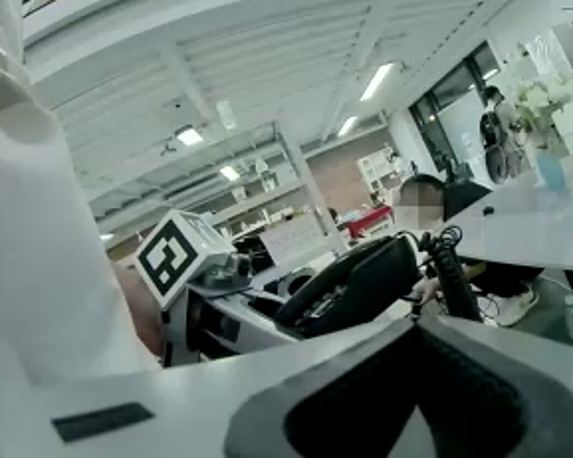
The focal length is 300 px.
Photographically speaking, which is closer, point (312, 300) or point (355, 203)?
point (312, 300)

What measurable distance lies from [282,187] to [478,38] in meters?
3.39

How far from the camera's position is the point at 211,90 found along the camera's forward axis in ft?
9.87

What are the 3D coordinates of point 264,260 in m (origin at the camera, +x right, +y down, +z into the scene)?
(-0.126, 0.181, 1.857)

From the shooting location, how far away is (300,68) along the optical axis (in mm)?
3139

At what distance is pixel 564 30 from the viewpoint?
5.131ft

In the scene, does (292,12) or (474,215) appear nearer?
(474,215)

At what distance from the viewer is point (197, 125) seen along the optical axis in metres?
3.65

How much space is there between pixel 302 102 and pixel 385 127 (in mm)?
1323

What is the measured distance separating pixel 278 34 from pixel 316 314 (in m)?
2.76

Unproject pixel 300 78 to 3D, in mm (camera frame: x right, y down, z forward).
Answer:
(65, -1744, 3363)

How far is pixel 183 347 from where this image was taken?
11.49 inches

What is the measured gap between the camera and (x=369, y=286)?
9.86 inches

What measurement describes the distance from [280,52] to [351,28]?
769mm

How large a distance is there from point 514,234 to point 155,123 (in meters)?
3.60

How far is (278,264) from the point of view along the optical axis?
5.852 feet

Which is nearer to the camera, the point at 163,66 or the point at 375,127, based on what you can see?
the point at 163,66

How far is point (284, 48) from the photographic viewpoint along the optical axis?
2665 millimetres

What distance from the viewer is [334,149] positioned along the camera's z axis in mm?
4345

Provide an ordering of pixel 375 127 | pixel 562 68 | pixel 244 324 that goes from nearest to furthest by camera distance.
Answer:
pixel 244 324
pixel 562 68
pixel 375 127

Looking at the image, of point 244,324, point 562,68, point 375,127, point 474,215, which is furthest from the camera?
point 375,127

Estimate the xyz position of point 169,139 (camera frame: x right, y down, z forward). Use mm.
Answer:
(-1300, -895, 3356)

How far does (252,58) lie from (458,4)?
2.42 m
